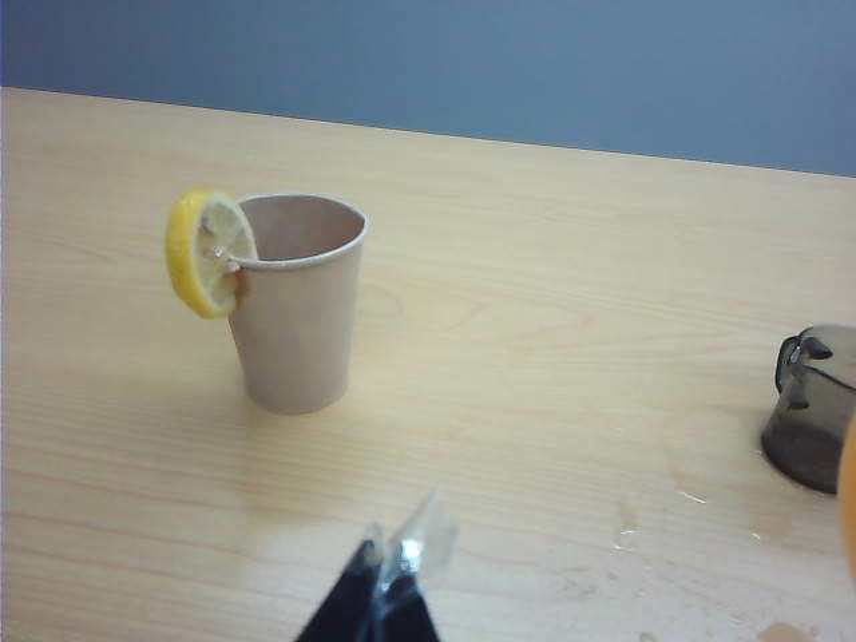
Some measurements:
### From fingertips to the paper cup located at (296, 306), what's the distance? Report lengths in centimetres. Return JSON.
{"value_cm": 18.8}

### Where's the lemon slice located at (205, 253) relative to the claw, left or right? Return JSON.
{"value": "left"}

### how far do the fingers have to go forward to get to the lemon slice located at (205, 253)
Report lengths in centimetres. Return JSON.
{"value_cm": 15.9}

